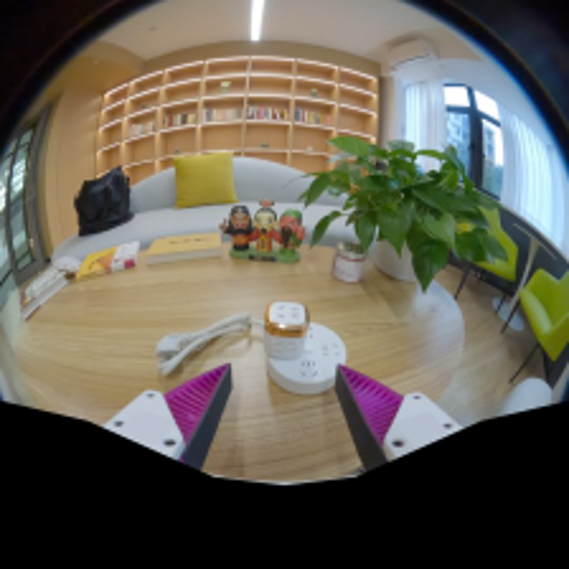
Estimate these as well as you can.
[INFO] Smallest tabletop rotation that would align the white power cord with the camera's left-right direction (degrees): 48
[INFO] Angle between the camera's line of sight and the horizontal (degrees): 32
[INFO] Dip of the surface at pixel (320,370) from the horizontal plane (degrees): 3
